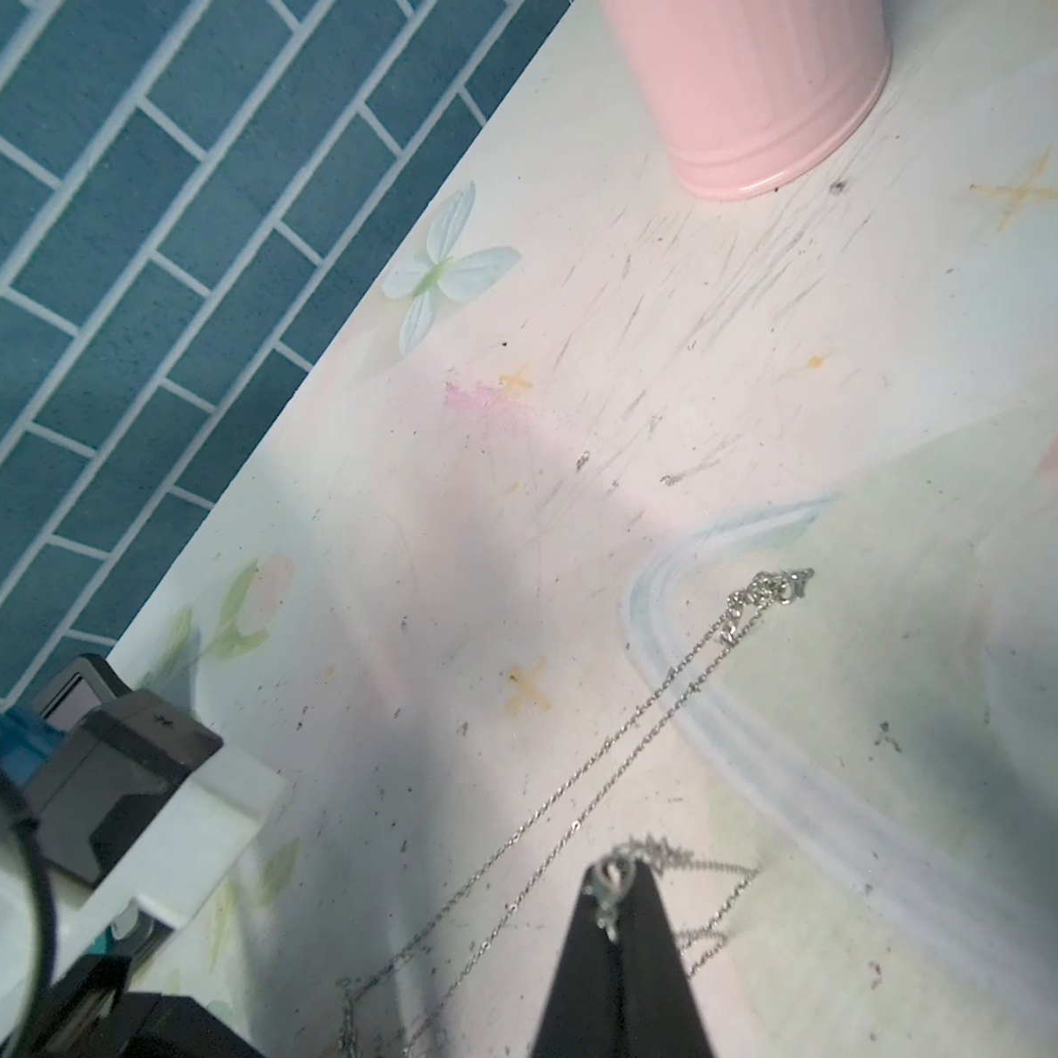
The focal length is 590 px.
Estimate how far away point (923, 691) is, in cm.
15.1
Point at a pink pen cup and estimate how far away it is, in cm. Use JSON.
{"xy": [757, 75], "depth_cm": 20.0}
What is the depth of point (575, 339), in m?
0.265
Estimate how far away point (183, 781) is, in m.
0.153
